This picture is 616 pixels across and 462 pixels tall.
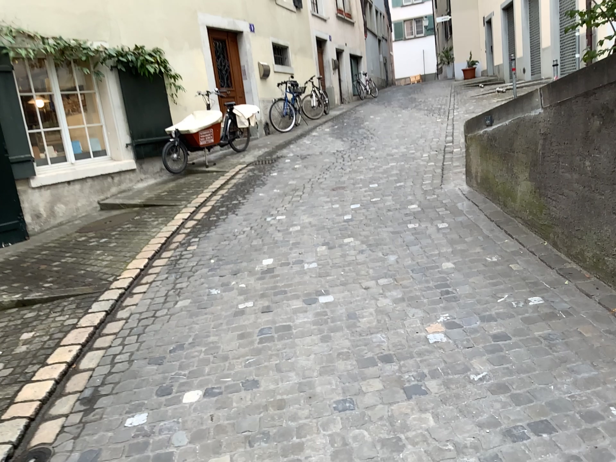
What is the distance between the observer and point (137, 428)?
7.85ft

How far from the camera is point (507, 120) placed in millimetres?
3947

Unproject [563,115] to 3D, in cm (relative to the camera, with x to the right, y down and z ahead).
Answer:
(165, -73, 325)

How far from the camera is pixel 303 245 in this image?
436 cm

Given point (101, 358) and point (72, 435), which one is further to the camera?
point (101, 358)

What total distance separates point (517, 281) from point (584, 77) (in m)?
1.28

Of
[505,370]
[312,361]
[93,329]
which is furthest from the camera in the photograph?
[93,329]

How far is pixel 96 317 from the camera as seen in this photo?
142 inches

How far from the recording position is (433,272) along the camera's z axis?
3465mm

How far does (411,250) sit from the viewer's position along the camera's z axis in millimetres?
3875

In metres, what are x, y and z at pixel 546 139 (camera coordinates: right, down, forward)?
(1.64, -0.62, 3.47)

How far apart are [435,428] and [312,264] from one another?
6.52 feet

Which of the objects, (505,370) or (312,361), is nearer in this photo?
(505,370)

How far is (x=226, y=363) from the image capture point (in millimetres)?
2822

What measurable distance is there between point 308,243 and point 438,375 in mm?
2150

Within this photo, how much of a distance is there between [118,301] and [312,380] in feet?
6.49

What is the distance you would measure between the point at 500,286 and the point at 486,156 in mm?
1756

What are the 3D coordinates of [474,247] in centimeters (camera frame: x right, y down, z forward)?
(124, 12, 372)

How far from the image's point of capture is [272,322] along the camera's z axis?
3.18 metres

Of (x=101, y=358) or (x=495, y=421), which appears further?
(x=101, y=358)

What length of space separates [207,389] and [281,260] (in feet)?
5.45

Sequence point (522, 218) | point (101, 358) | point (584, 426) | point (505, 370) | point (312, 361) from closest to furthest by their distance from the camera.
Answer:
point (584, 426)
point (505, 370)
point (312, 361)
point (101, 358)
point (522, 218)

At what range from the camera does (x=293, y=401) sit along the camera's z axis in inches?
94.3
